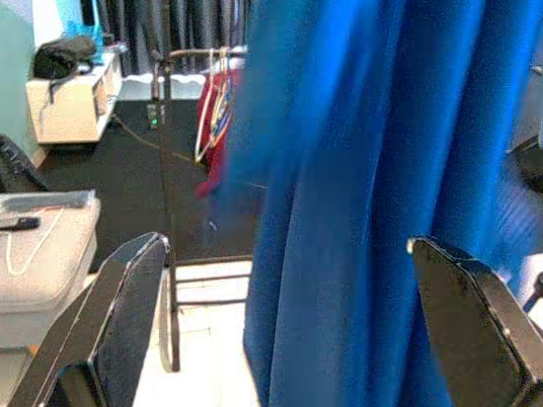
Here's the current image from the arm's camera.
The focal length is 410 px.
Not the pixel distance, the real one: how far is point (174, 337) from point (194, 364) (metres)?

Around 0.103 m.

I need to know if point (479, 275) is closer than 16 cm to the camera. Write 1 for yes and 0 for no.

1

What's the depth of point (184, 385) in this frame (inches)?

I'd estimate 42.0 in.

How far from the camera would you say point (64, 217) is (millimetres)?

Somewhere near 1114 mm.

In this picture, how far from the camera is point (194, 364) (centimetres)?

Its depth is about 112.6 cm.

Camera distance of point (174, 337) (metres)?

1.091 m or so.

